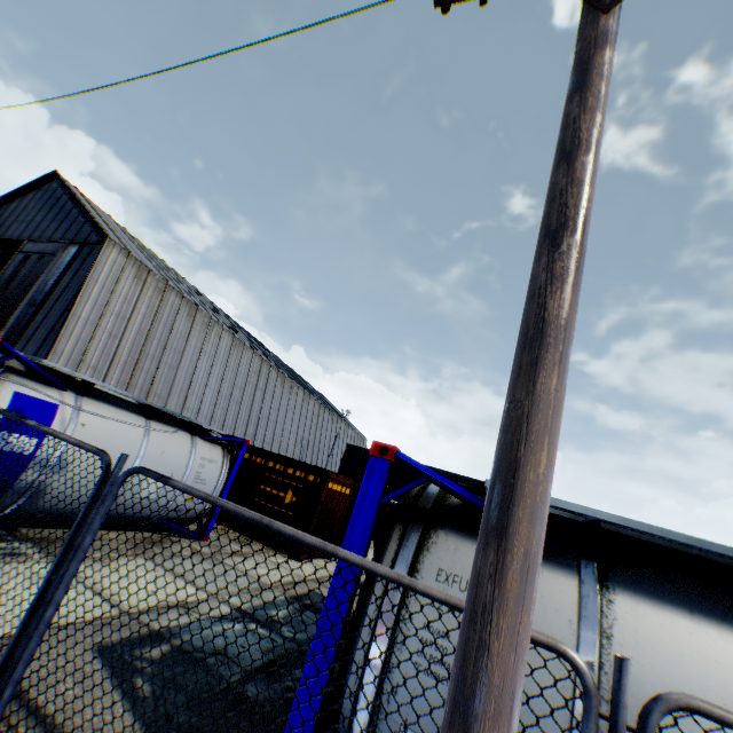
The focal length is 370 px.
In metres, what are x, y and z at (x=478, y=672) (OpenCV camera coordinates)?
(0.34, 0.93, 1.11)

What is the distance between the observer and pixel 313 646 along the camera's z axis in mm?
2838

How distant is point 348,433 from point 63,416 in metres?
48.4

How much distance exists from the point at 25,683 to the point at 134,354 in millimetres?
21839

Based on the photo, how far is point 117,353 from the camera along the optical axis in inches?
829

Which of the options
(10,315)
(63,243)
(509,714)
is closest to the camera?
(509,714)

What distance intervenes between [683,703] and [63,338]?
78.1 feet

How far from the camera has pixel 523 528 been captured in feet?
4.05

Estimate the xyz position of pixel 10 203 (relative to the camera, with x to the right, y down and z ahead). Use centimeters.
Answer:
(-2756, -1265, 2841)

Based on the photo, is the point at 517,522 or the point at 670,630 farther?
the point at 670,630

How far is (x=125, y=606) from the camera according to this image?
5.42m

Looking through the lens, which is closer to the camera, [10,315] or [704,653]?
[704,653]

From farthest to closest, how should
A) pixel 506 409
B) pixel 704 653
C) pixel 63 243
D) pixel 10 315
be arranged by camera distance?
pixel 63 243, pixel 10 315, pixel 704 653, pixel 506 409

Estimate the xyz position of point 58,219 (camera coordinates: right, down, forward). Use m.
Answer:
(-20.64, -9.88, 24.59)

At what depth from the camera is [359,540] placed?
306 centimetres

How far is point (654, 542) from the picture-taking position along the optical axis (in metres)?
3.05

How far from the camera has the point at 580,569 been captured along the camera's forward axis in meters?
2.78

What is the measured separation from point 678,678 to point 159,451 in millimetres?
9402

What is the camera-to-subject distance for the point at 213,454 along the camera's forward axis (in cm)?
1043

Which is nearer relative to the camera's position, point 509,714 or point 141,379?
point 509,714

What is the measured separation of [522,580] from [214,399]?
2980cm

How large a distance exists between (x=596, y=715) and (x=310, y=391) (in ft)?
156

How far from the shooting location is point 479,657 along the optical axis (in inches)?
44.4
